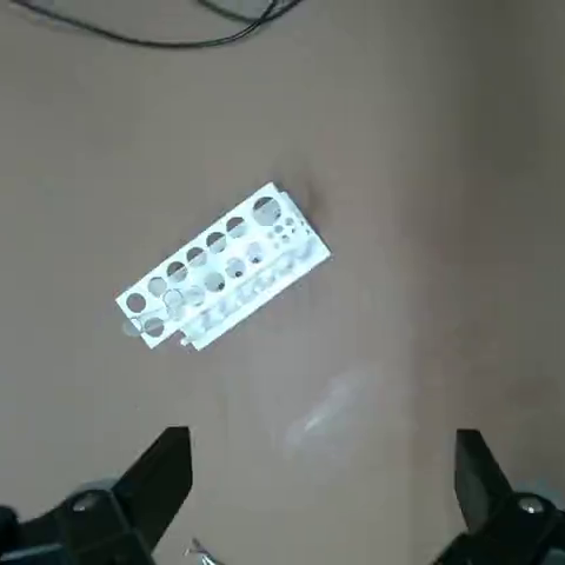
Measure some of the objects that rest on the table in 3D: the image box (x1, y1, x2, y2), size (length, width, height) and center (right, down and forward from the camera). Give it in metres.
1. white perforated plastic plate: [117, 184, 331, 350], [0.287, 0.101, 0.095], [-0.083, 0.008, 0.568] m

